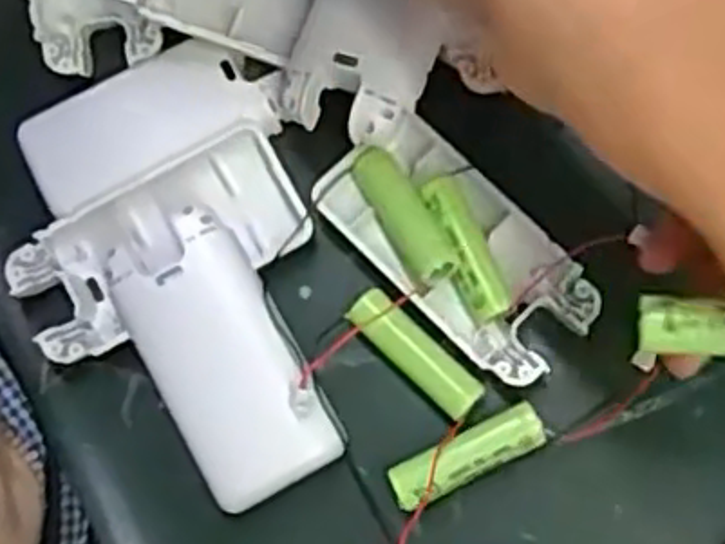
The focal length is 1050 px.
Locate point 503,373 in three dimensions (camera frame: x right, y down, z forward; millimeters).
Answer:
(44, 31, 324)

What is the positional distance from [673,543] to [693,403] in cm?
4.3

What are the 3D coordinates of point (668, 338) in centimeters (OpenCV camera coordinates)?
(7.4, 1.6, 25.1)

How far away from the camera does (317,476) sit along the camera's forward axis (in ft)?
1.110

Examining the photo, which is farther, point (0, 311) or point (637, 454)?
point (0, 311)

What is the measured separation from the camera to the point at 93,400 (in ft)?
1.155

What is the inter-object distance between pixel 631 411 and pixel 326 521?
0.337 feet

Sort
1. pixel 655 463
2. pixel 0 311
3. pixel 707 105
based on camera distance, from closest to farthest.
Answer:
pixel 707 105, pixel 655 463, pixel 0 311

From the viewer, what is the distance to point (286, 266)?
35.6cm

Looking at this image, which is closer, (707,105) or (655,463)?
(707,105)

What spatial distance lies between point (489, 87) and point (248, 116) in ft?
0.267

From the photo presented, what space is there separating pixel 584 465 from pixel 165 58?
0.196 metres

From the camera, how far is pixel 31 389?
0.355m

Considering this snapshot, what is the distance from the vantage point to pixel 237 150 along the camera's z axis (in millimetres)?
357

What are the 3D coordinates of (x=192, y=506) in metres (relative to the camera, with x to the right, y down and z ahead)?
(-0.054, 0.075, 0.341)

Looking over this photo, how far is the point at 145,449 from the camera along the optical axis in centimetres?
34.7

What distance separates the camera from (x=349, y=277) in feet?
1.155

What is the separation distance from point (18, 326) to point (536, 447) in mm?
175

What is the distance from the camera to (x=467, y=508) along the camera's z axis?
32.8 cm

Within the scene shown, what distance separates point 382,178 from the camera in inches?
13.59

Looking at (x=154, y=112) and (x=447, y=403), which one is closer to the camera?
(x=447, y=403)

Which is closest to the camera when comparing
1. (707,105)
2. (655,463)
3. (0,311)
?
(707,105)

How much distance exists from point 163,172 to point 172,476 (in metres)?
0.099
